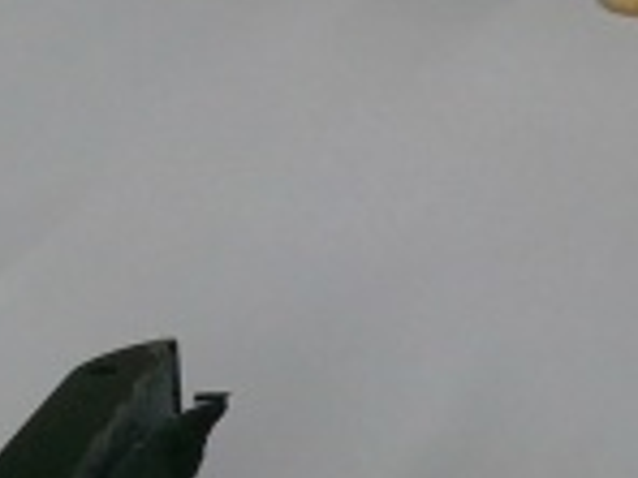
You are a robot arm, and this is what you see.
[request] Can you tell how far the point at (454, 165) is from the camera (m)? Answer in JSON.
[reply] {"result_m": 0.285}
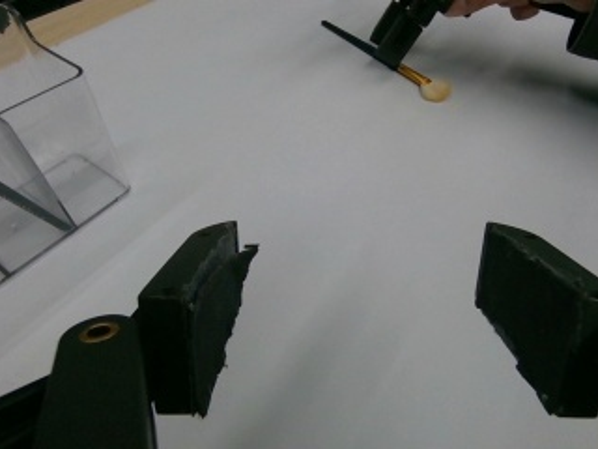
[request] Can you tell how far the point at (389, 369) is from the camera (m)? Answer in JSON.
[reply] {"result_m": 0.205}
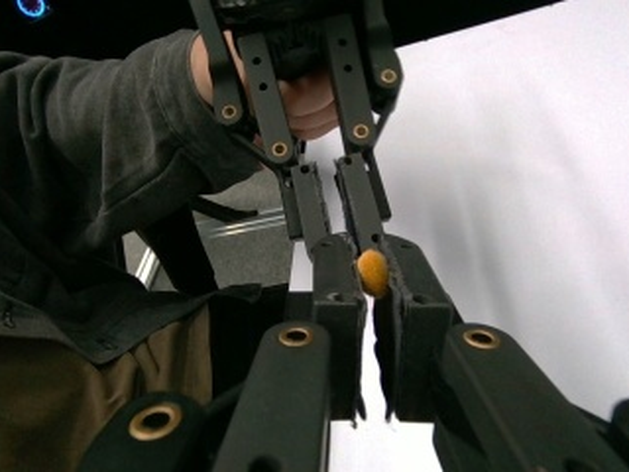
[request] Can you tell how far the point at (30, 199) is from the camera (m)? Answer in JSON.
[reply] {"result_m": 0.362}
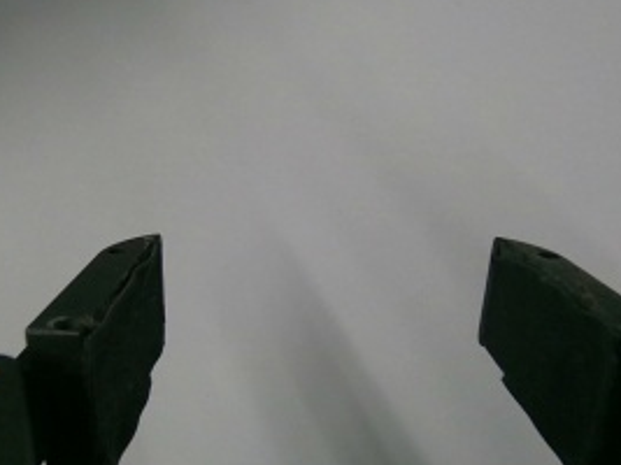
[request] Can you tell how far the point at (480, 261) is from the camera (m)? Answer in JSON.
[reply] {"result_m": 0.185}
